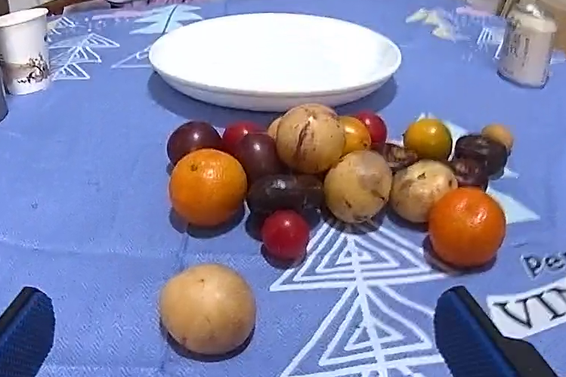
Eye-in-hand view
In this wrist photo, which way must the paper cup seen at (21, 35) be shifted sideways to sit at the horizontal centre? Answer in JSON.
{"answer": "right"}
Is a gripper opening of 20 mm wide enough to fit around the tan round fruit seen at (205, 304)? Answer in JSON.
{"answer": false}
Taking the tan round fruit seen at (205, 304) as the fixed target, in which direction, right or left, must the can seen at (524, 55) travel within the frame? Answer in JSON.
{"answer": "left"}
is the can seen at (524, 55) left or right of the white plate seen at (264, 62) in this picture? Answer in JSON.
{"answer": "right"}
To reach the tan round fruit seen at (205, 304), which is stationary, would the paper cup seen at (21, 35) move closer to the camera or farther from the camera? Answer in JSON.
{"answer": "closer"}
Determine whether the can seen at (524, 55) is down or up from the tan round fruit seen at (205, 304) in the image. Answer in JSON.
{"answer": "up"}
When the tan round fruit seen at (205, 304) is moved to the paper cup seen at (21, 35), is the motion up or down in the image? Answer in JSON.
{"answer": "up"}
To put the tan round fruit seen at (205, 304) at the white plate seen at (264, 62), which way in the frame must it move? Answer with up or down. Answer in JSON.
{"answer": "up"}
